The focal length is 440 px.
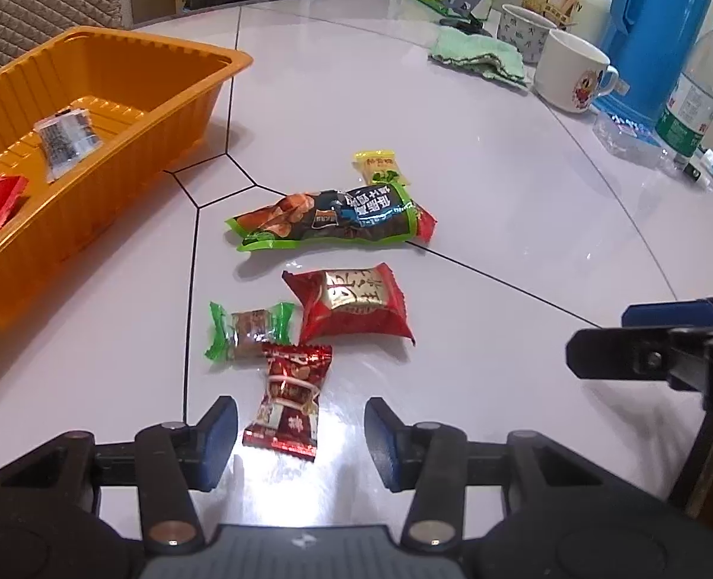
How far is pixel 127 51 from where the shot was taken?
299 mm

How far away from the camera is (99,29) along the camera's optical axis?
300 mm

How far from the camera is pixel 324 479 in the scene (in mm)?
188

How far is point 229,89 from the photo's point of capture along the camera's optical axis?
37.1 cm

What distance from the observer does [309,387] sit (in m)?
0.20

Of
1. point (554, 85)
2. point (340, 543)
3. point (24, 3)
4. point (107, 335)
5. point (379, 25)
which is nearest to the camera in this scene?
point (340, 543)

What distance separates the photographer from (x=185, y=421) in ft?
0.63

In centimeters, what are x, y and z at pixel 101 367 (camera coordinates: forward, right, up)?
(19.6, -12.9, -4.0)

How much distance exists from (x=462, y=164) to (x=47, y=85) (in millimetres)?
375

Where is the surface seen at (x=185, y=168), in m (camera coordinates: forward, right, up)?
(0.295, -0.122, 0.089)

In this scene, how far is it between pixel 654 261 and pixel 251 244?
343 millimetres

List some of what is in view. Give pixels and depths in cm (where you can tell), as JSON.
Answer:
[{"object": "long green packet", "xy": [327, 217], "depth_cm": 25.5}, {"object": "blue flask", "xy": [662, 12]}, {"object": "pale round desk", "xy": [522, 208], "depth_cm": 33.3}, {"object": "orange tray", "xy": [172, 119], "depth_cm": 24.8}, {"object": "water bottle", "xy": [697, 95]}, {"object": "green cloth", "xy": [478, 57], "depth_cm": 45.9}]

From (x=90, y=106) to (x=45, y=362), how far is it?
0.26 m

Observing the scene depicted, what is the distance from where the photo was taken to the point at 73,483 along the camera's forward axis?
6.3 cm

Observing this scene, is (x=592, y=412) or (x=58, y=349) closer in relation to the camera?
(x=58, y=349)

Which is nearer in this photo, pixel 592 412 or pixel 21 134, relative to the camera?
pixel 592 412

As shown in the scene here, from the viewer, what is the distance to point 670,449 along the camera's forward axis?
0.23m

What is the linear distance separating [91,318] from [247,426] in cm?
10.9
